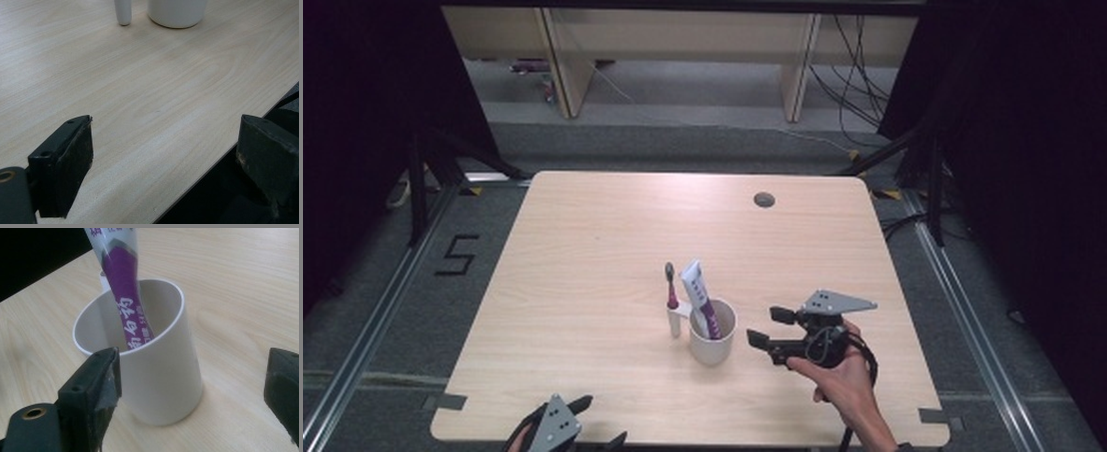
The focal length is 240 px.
**Question:** Based on this photo, what's the distance between the white cup at x=158, y=374 and the purple tube at x=122, y=285? A rough figure will do.
**Answer:** Around 6 centimeters.

**Question:** Distance of the white cup at x=158, y=374 from the lens? A rough figure will do.
**Answer:** Around 15 centimeters.

**Question:** Which one is more distant from the lens: the purple tube at x=122, y=285 or the spot at pixel x=41, y=304?
**Answer:** The spot at pixel x=41, y=304.

**Question:** Let me check the distance from the spot at pixel x=279, y=403 to the spot at pixel x=154, y=259. A rough figure will do.
**Answer:** Around 38 centimeters.

**Question:** What's the camera's distance to the spot at pixel x=220, y=359? A rough figure will do.
**Answer:** Around 23 centimeters.

